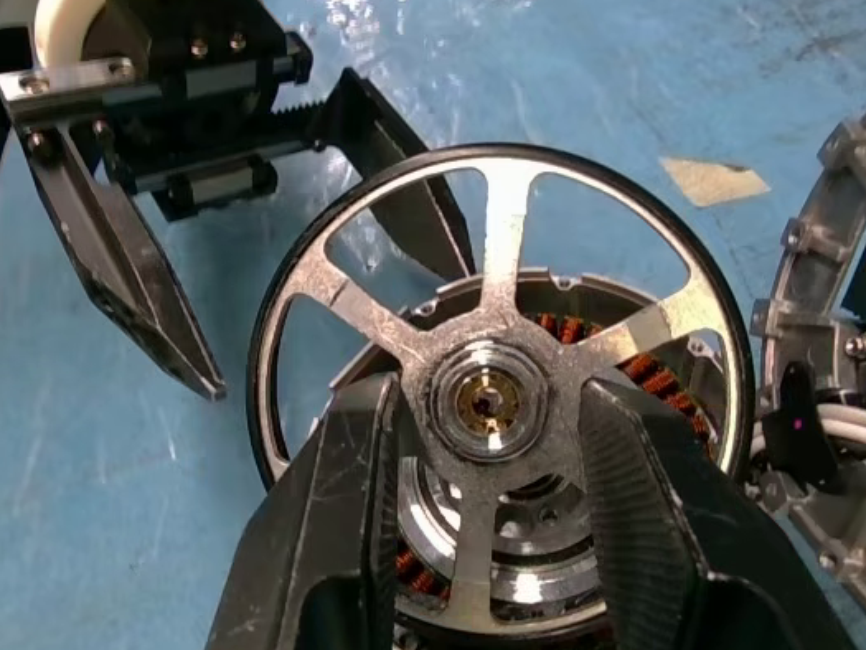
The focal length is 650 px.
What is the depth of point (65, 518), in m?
0.183
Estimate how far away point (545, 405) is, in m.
0.100
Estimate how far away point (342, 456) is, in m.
0.074
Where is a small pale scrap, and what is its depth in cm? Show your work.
Pixel: (706, 183)
Opposite edges: (673, 180), (766, 191)
Apparent size = sqrt((766 - 673)^2 + (191 - 180)^2) = 94 px
Real size ≈ 2.9 cm
Distance = focal length * real size / apparent size = 650 * 2.9 / 94 = 20.1 cm
